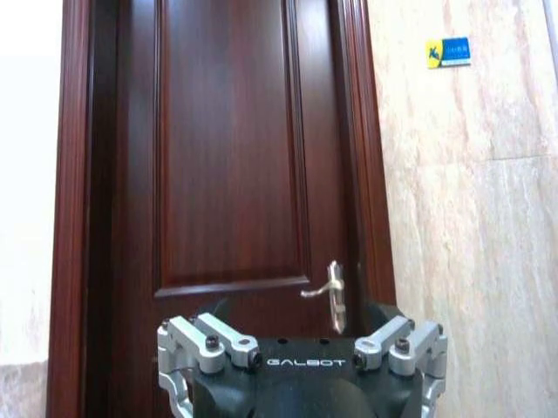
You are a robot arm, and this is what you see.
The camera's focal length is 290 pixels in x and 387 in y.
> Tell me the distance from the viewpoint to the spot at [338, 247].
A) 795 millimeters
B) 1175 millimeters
A
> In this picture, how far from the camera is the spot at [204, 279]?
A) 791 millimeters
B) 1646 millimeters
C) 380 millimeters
A
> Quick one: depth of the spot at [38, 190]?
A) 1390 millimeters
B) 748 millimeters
B
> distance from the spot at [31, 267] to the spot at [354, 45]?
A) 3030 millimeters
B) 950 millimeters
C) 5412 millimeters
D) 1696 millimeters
B
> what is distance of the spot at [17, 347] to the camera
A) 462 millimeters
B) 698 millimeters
B
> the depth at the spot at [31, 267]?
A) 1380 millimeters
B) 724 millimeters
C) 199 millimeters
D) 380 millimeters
B
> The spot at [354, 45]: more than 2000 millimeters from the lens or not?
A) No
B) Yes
A
